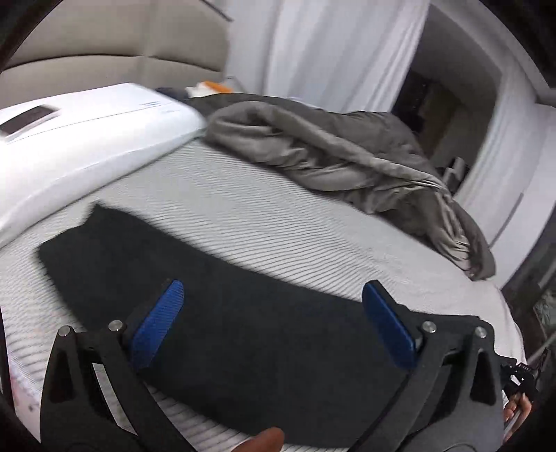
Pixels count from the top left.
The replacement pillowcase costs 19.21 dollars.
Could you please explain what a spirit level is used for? A spirit level is used to check whether a surface is perfectly horizontal or vertical.
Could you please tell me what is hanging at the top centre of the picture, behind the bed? A pale, whitish curtain
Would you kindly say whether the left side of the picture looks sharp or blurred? Blurred
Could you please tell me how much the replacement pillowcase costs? The replacement pillowcase costs 19.21 dollars.
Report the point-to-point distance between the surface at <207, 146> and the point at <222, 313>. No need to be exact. About 56 centimeters
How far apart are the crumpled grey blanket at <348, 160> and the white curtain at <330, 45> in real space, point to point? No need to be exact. About 146 centimeters
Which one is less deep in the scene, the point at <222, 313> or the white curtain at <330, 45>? The point at <222, 313>
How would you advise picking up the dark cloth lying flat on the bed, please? Pinch an edge and lift gently
